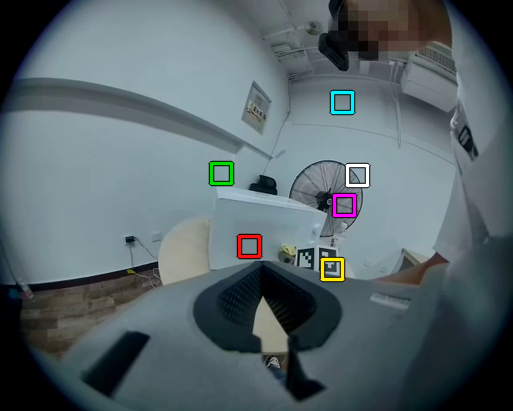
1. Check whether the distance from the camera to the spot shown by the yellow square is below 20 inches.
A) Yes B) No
A) Yes
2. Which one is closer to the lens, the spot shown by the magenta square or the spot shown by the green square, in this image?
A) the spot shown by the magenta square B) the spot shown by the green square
A) the spot shown by the magenta square
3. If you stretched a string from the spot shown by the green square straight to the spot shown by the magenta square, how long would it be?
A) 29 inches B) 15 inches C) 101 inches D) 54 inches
D) 54 inches
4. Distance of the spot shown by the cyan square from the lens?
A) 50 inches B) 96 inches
A) 50 inches
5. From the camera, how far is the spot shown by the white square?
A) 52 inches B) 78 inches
A) 52 inches
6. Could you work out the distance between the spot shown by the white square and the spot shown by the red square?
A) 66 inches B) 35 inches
A) 66 inches
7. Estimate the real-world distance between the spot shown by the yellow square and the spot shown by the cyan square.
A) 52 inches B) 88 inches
B) 88 inches
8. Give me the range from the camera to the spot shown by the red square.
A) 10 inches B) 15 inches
B) 15 inches
